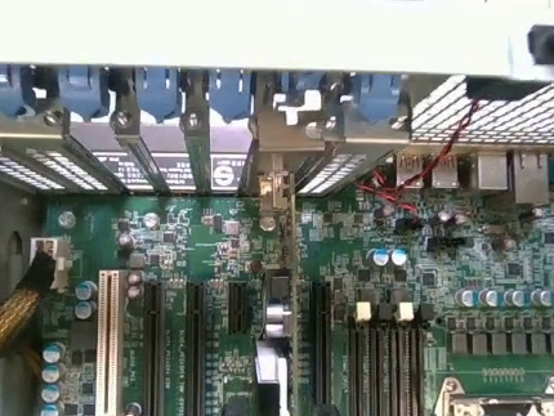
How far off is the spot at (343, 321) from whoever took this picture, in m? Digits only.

0.256

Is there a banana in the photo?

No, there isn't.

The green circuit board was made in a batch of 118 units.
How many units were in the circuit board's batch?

118 units

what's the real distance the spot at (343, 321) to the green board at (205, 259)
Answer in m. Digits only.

0.076

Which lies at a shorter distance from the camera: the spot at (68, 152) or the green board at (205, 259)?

spot at (68, 152)

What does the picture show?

It shows the inside of a computer case, with a green circuit board, expansion slots, blue clips and red wires.

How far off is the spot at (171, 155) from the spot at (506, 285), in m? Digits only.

0.190

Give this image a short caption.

Inside an open computer case

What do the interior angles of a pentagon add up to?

The interior angles of a pentagon add up to 540 degrees.

